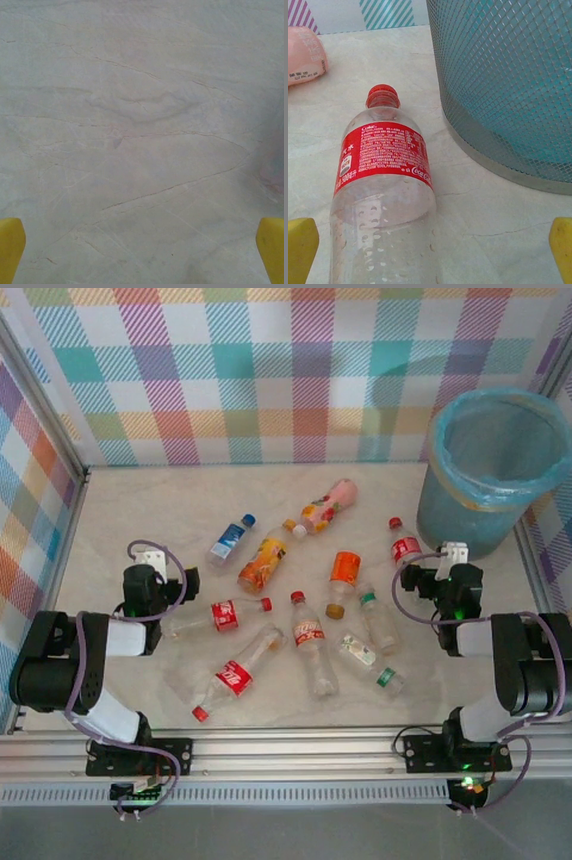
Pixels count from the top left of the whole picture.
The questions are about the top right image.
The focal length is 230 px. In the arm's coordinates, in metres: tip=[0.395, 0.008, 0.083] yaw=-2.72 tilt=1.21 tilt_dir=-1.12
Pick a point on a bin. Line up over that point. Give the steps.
Bin: at (527, 88)
Where the gripper would land: (442, 275)
Error right in the picture ~ 0.053 m
Error up in the picture ~ 0.070 m
Picture right, in the arm's axes = (cos(yaw), sin(yaw)) = (cos(-2.72), sin(-2.72)) = (-0.912, -0.409)
Picture up, in the arm's axes = (-sin(yaw), cos(yaw)) = (0.409, -0.912)
Move = error right * picture right + error up * picture up = 0.053 * (-0.912, -0.409) + 0.070 * (0.409, -0.912) = (-0.020, -0.086) m
Target = tip + move = (0.395, 0.008) + (-0.020, -0.086) = (0.375, -0.078) m
Length of the move = sqrt((-0.020)**2 + (-0.086)**2) = 0.088 m
Lined up before the move (within 0.02 m)? 0.088 >= 0.02, so no
